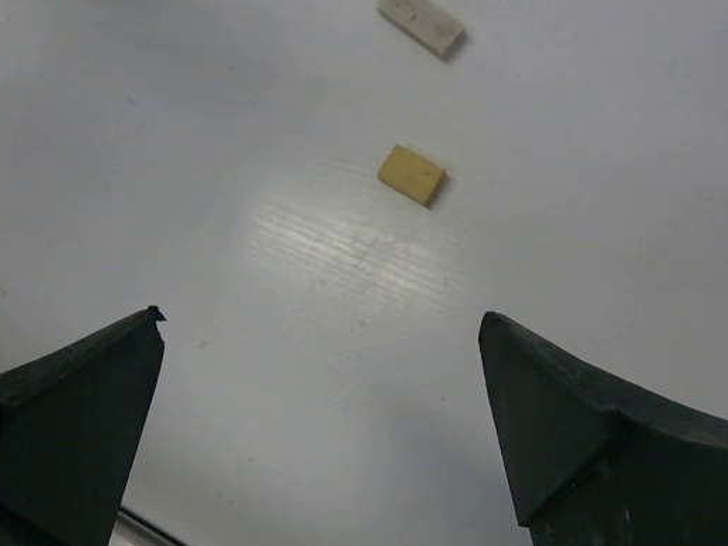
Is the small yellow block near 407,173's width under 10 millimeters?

no

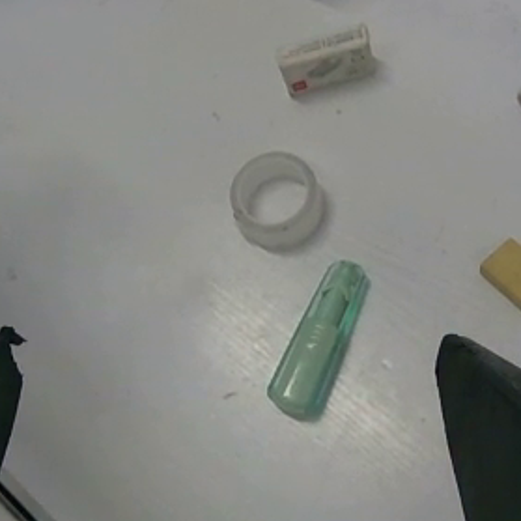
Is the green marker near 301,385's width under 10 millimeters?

no

